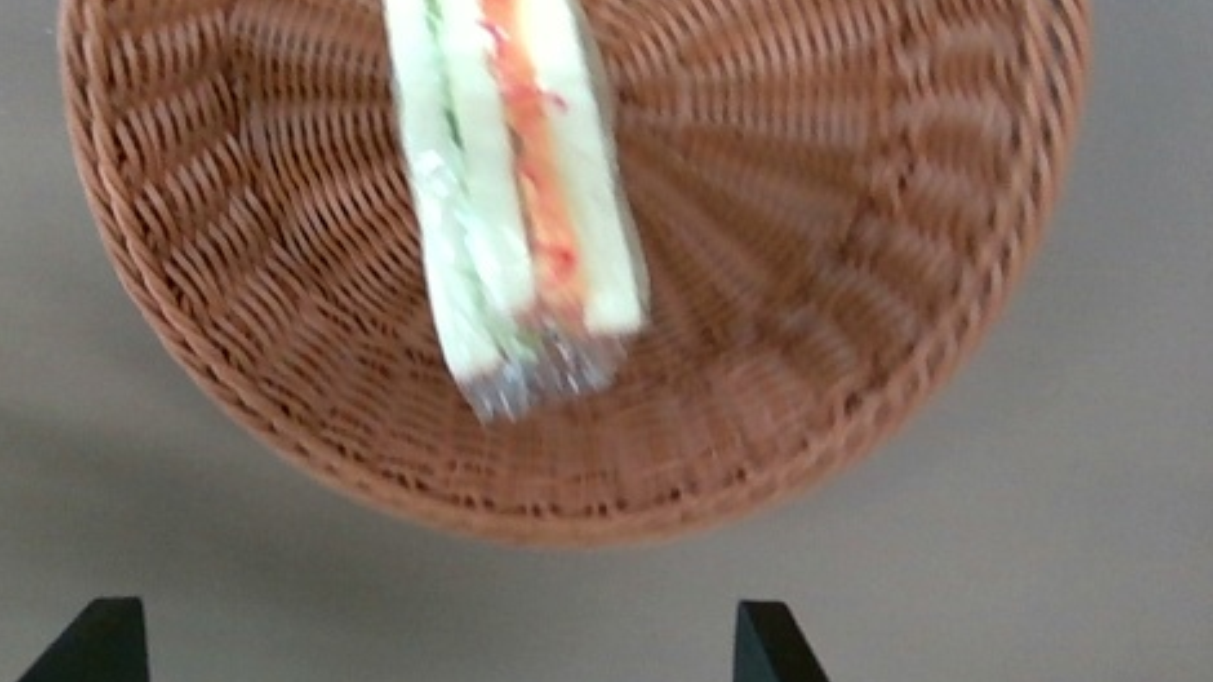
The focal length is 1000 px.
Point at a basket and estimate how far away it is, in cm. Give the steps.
Pixel: (930, 179)
Edge pixels: (65, 103), (1080, 103)
Apparent size = 1080 - 65 = 1015 px
Actual size ≈ 29.3 cm
Depth = focal length * actual size / apparent size = 1000 * 29.3 / 1015 = 28.9 cm
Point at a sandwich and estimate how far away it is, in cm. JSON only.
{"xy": [512, 140], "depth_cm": 25.0}
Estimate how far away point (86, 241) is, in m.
0.37
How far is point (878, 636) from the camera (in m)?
0.41
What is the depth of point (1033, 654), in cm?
41.2
